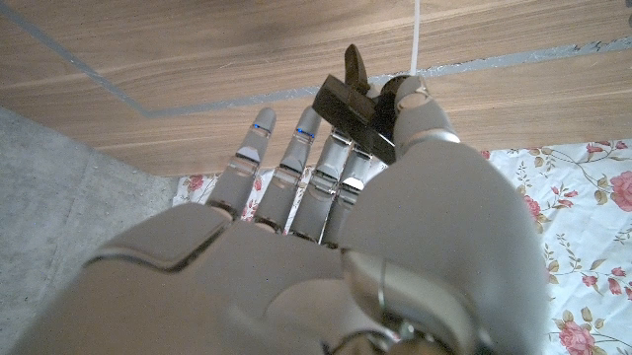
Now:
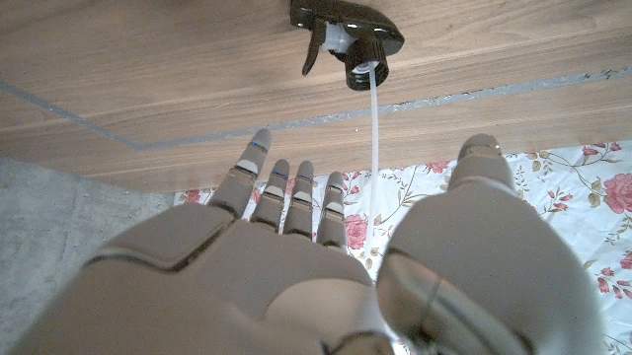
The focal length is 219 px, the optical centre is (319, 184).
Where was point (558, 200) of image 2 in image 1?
[562, 196]
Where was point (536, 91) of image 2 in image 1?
[528, 65]
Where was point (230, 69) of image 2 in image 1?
[233, 21]
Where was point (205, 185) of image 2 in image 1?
[209, 170]
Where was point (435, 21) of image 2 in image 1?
out of view
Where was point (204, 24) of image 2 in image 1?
out of view
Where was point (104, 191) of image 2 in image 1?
[113, 167]
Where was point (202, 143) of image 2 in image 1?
[207, 113]
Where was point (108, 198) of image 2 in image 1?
[116, 174]
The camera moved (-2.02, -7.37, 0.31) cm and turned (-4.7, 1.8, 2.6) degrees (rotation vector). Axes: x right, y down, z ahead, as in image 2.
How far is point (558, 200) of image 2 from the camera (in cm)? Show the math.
Same point in image 1: (562, 196)
Lens distortion: small
Corrected for the turn = (562, 196) rotated by (4.7, -1.8, -2.6) degrees = (547, 167)
Parallax in y = 167 − 200 = -33 px
Pixels from centre = 167 − 184 = -17 px
Depth = (focal length × move down − pixels from centre × move ahead) ÷ parallax = (219 × (-7.37) − (-17) × 0.31) ÷ (-33) = (-1614.03 − (-5.27)) ÷ (-33) = -1608.76 ÷ (-33) = 48.8 cm
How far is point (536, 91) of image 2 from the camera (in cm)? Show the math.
Same point in image 1: (528, 65)
Lens distortion: small, but non-square pixels can throw off triangulation
Depth ≈ 29.5 cm
